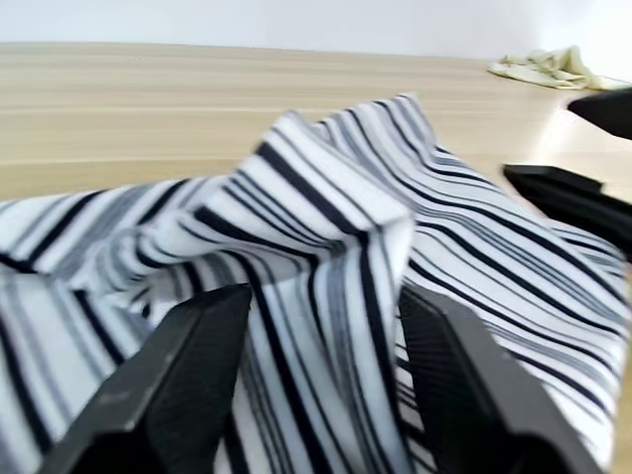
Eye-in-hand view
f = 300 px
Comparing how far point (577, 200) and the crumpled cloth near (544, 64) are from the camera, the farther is the crumpled cloth near (544, 64).
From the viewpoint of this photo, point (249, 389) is 9 cm away.
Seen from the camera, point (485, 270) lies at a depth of 14 cm.
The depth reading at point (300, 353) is 9 cm.
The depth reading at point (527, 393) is 5 cm.
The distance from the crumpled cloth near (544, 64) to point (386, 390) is 79 cm.
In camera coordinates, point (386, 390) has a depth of 8 cm.
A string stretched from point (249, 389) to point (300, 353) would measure 2 cm.
